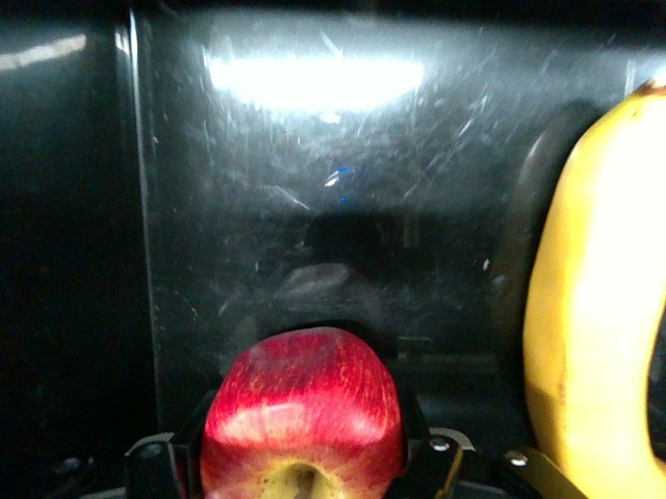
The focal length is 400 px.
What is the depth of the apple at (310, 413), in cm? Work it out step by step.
True span ≈ 6.0 cm
Edges: (208, 413), (400, 413)
Apparent span = 400 - 208 = 192 px
Distance from the camera = focal length · true span / apparent span = 400 · 6.0 / 192 = 12.5 cm
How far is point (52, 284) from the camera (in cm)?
12.6
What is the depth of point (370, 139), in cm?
15.4
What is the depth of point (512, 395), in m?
0.178
